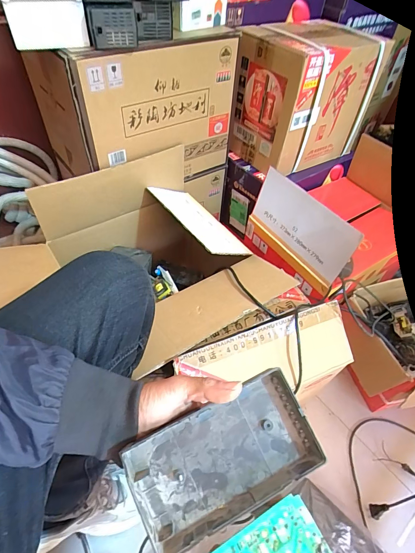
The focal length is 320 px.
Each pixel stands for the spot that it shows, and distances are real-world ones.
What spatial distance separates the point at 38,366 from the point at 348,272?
0.617 metres

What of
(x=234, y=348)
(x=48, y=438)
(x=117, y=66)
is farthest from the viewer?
(x=117, y=66)

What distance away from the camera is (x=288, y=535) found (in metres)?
0.273

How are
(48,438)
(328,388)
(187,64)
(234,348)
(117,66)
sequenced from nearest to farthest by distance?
(48,438)
(234,348)
(117,66)
(187,64)
(328,388)

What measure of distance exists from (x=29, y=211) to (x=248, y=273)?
2.553 feet

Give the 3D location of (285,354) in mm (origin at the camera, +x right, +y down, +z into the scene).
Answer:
(131, 131, 534)

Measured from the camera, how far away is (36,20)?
50.1 centimetres

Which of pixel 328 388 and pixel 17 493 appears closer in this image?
pixel 17 493

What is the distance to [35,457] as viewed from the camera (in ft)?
0.895

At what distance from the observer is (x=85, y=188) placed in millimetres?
680

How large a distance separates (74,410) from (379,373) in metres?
0.639

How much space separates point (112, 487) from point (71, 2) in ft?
2.703

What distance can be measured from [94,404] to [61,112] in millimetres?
657

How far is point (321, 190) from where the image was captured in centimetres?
94.1

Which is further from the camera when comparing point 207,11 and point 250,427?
point 207,11

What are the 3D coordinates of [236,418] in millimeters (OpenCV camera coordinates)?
(29, 141, 318)

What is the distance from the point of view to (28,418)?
0.265 meters

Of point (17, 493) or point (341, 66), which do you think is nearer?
point (17, 493)

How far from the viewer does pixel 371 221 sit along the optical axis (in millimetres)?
867

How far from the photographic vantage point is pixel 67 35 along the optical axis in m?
0.519

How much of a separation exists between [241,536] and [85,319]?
0.836ft

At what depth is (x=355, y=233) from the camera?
0.606 metres

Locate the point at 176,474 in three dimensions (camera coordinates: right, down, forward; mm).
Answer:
(-29, 184, 297)
